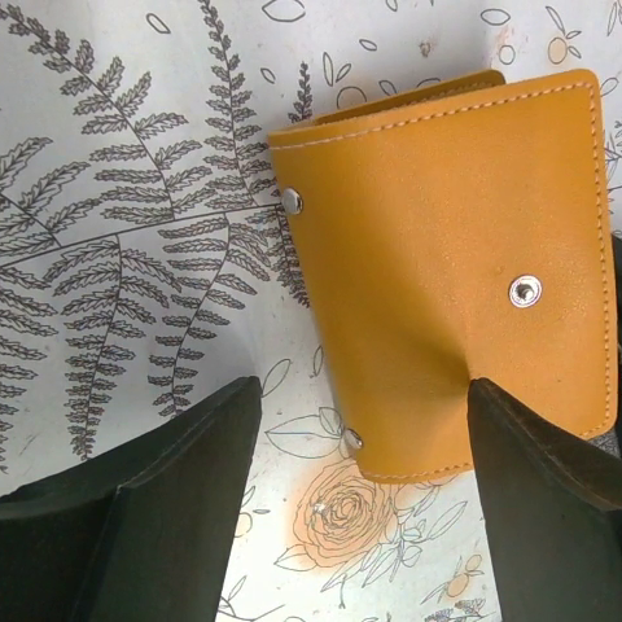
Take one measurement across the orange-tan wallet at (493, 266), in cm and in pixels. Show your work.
Real span ≈ 7.9 cm
Edges: (315, 315), (611, 235)
Span in the image = √((611 − 315)² + (315 − 235)²) = 307 px
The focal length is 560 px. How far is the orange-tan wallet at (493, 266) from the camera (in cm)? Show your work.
Distance = focal length × real span / span in the image = 560 × 7.9 / 307 = 14.4 cm
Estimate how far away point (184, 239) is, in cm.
13.1
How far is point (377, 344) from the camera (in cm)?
14.3
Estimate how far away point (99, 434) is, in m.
0.133
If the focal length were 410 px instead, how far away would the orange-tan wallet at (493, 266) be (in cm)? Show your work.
Distance = focal length × real span / span in the image = 410 × 7.9 / 307 = 10.6 cm
